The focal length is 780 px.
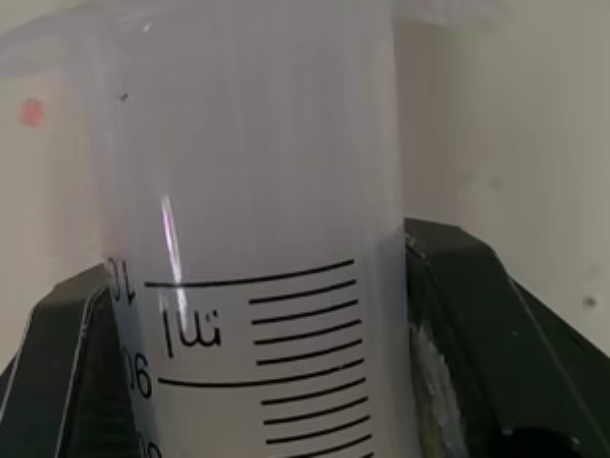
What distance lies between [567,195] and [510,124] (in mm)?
12

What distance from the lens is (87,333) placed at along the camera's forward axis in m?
0.077

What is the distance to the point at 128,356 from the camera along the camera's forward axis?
8.2 cm

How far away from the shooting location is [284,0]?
0.251 feet

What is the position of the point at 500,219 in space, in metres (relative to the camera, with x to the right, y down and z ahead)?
(0.027, -0.001, 0.112)

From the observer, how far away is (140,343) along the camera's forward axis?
80mm

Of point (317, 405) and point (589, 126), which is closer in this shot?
point (317, 405)

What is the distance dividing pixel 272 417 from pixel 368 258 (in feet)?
0.062

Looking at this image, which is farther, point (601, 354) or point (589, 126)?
point (589, 126)

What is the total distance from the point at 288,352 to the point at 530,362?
0.074 feet

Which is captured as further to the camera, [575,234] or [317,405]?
[575,234]

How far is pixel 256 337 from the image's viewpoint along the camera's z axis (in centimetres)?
7.7

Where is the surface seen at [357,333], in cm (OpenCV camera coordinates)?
(0.5, 1.1, 8.1)

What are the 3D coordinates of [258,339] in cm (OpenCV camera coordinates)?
(-0.5, 1.1, 7.7)

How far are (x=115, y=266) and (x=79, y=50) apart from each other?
0.023m

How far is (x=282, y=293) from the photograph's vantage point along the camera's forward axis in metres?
0.077

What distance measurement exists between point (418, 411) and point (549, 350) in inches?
0.85

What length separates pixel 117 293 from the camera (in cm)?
8.2

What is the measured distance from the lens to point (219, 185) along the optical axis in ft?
0.249

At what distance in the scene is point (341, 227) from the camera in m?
0.079
